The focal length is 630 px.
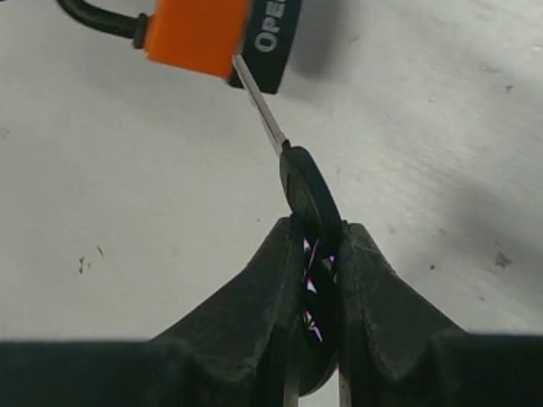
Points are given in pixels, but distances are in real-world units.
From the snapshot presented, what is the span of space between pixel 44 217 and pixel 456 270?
21.2 cm

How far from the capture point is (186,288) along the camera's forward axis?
27.2cm

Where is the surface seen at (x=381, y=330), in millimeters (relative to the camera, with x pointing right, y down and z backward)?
(15, 17, -82)

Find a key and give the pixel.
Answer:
[287,155]

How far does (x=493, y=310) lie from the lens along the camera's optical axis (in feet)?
0.636

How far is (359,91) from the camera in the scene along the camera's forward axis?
20.9 centimetres

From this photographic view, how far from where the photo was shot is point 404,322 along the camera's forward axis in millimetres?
86

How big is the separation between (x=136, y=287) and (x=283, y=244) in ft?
0.584

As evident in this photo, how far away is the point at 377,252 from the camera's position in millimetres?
121

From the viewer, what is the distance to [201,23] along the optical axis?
0.611 ft

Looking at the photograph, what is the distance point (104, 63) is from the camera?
28.1 cm

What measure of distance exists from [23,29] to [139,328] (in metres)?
0.154

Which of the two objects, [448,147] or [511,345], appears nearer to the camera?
[511,345]

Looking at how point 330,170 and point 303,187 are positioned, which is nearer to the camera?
point 303,187

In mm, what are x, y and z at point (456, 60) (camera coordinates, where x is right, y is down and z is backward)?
(57, -44, -187)

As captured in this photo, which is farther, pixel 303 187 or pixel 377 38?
pixel 377 38

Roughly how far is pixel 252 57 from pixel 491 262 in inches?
3.83

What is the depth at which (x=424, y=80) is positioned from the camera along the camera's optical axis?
0.637 ft
